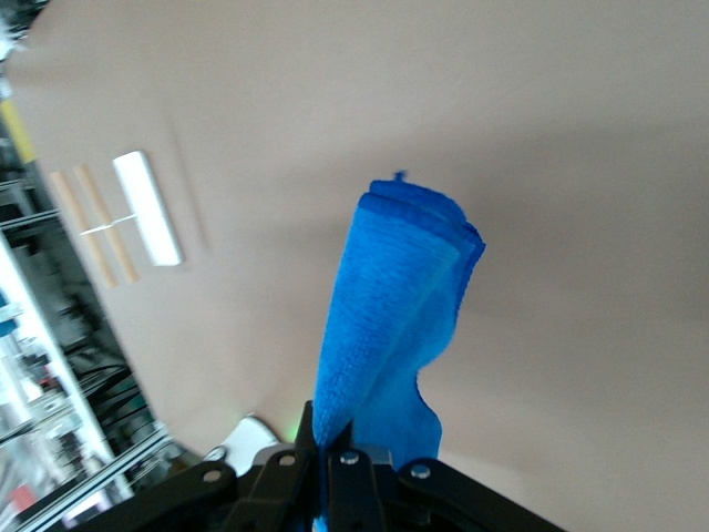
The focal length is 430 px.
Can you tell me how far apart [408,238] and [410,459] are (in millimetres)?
84

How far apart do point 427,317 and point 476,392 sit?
0.444 metres

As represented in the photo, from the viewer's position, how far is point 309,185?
0.594m

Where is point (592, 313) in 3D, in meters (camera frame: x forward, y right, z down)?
(0.422, 0.233, 0.045)

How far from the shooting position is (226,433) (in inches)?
42.55

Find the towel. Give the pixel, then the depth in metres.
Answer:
(391, 300), 0.135 metres

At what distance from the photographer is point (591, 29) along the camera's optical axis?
0.338 m

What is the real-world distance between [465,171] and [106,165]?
32.87 inches

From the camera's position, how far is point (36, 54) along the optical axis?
0.939 meters

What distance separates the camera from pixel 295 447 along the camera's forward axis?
0.413 ft

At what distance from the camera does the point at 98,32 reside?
2.512ft

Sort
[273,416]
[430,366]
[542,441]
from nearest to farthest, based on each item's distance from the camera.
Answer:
[542,441] < [430,366] < [273,416]

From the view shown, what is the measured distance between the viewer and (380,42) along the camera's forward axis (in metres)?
0.450

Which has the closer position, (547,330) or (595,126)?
(595,126)

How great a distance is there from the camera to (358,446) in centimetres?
13.3

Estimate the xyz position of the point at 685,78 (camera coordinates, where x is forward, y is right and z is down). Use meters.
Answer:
(0.315, 0.243, -0.141)

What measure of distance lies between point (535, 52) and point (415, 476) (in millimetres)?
379

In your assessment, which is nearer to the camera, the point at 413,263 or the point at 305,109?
the point at 413,263
